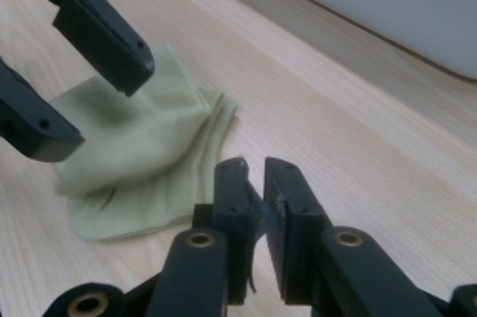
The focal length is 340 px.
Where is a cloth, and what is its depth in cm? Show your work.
Pixel: (137, 201)
Opposite edges: (59, 183), (234, 107)
Span in pixels = √((234 - 59)² + (183 - 107)²) = 191 px
Actual span ≈ 10.4 cm
Distance = focal length × actual span / span in pixels = 340 × 10.4 / 191 = 18.5 cm
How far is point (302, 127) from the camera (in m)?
0.178
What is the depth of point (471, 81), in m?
0.176
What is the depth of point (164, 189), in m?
0.171
